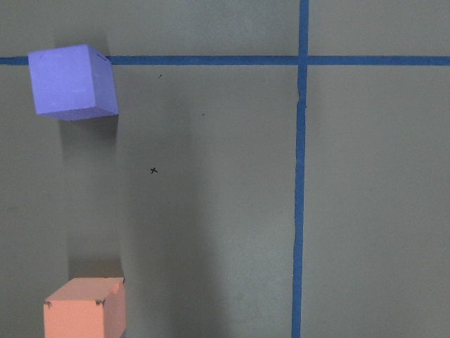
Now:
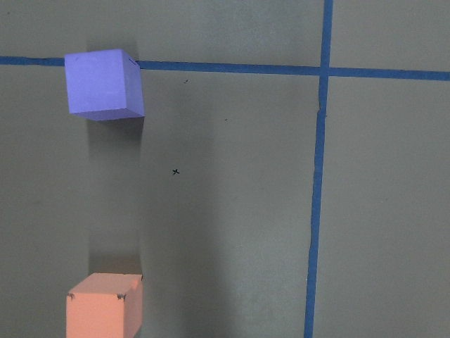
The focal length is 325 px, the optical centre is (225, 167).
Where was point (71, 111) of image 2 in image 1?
[38, 112]
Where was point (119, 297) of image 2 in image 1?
[97, 303]
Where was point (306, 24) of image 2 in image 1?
[283, 11]
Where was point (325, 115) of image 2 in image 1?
[306, 106]
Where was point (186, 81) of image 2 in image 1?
[160, 75]
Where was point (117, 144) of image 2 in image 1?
[92, 144]
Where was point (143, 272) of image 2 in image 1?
[124, 274]
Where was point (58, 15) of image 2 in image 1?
[22, 11]
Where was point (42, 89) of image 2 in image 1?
[10, 89]
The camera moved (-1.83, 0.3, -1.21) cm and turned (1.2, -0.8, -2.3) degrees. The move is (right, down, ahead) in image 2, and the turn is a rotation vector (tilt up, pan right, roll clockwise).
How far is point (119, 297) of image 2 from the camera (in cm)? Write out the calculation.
Same point in image 1: (97, 303)
Lens distortion: small
Without the rotation = (97, 303) rotated by (-1.2, 0.8, 2.3) degrees = (96, 305)
Shift in x = 96 - 119 = -23 px
Pixels from centre = 96 - 225 = -129 px
Depth = (focal length * move right - pixels from centre * move ahead) / shift = (325 * (-1.83) - (-129) * (-1.21)) / (-23) = (-594.75 - 156.09) / (-23) = -750.84 / (-23) = 32.6 cm
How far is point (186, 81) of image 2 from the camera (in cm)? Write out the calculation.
Same point in image 1: (160, 75)
Lens distortion: small
Without the rotation = (160, 75) rotated by (-1.2, 0.8, 2.3) degrees = (169, 80)
Shift in x = 169 - 186 = -17 px
Pixels from centre = 169 - 225 = -56 px
Depth = (focal length * move right - pixels from centre * move ahead) / shift = (325 * (-1.83) - (-56) * (-1.21)) / (-17) = (-594.75 - 67.76) / (-17) = -662.51 / (-17) = 39.0 cm
